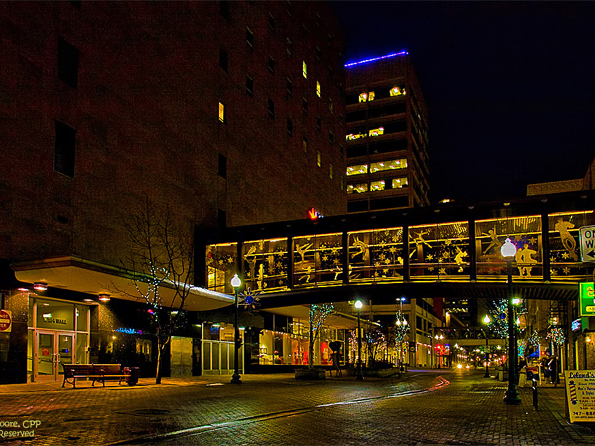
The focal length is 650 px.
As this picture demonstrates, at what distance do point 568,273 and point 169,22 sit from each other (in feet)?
84.1

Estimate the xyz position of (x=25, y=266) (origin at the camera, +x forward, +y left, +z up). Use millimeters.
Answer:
(23484, 9820, -1589)

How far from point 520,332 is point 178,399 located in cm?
4009

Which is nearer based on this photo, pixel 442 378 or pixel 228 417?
pixel 228 417

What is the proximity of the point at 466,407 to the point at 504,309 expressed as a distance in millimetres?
33252

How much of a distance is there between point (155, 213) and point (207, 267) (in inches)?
278

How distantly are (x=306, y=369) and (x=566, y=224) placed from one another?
15912 millimetres

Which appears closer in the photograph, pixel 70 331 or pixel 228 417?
pixel 228 417

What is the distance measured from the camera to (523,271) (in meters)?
34.4

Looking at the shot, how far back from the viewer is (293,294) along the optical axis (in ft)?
130

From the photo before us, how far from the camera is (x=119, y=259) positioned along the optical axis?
101 ft

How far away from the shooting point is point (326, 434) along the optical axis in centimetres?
1270

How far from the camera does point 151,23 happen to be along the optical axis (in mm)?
34906

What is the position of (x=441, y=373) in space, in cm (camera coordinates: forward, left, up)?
(6325, -1403, -1463)

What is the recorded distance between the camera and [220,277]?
4097 centimetres

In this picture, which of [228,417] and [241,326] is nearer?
[228,417]

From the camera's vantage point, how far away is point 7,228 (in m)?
24.3

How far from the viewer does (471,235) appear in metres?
34.8

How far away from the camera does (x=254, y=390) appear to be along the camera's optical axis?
24.5 m

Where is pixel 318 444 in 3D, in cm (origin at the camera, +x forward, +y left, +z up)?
(1148, -37, -391)

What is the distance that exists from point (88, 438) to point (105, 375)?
12.9 m

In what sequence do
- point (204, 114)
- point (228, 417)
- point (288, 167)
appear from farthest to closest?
point (288, 167)
point (204, 114)
point (228, 417)

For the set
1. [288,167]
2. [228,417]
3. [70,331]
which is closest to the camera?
[228,417]
